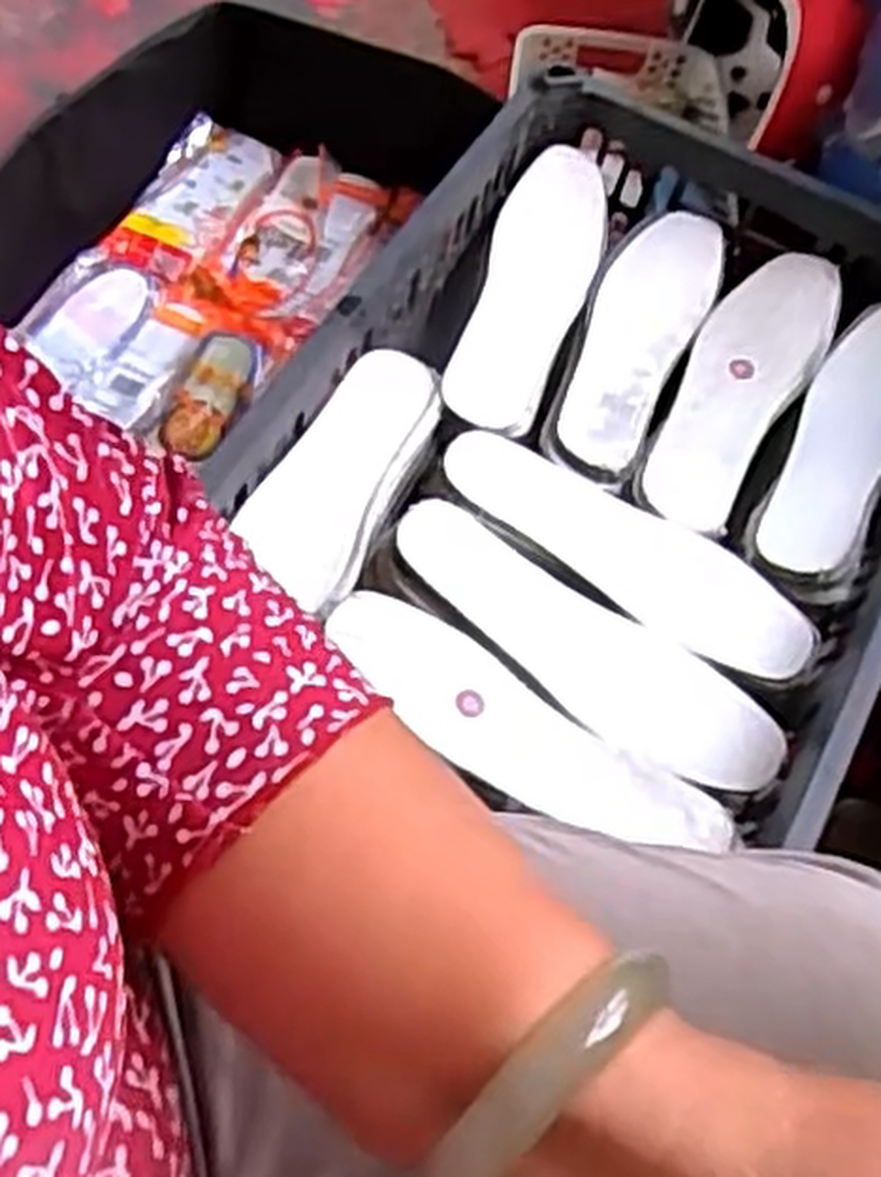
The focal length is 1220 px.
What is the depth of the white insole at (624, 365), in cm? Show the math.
Edges: (694, 213), (572, 468)
True size ≈ 18.1 cm
Size in the image = √((694 - 572)² + (468 - 213)²) = 283 px
Distance from the camera = focal length × true size / size in the image = 1220 × 18.1 / 283 = 78.0 cm
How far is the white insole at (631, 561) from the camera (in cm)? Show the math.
Edges: (444, 453), (817, 660)
True size ≈ 24.4 cm
Size in the image = √((817 - 444)² + (660 - 453)²) = 427 px
Distance from the camera = focal length × true size / size in the image = 1220 × 24.4 / 427 = 69.7 cm
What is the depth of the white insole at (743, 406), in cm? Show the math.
Edges: (811, 255), (663, 519)
True size ≈ 18.8 cm
Size in the image = √((811 - 663)² + (519 - 255)²) = 303 px
Distance from the camera = focal length × true size / size in the image = 1220 × 18.8 / 303 = 75.7 cm
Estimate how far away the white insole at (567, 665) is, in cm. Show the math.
Edges: (396, 537), (778, 779)
True size ≈ 24.4 cm
Size in the image = √((778 - 396)² + (779 - 537)²) = 452 px
Distance from the camera = focal length × true size / size in the image = 1220 × 24.4 / 452 = 65.9 cm
